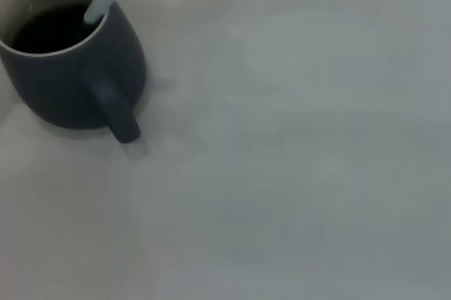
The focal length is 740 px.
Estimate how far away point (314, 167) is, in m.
0.541
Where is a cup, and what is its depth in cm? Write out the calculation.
Position in the image: (85, 85)
Edges: (15, 86), (135, 35)
Size in pixels = sqrt((135 - 15)^2 + (86 - 35)^2) = 130 px
True size: about 9.2 cm
Depth = focal length * true size / size in pixels = 740 * 9.2 / 130 = 52.4 cm
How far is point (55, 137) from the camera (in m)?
0.554
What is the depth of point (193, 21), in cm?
60.8
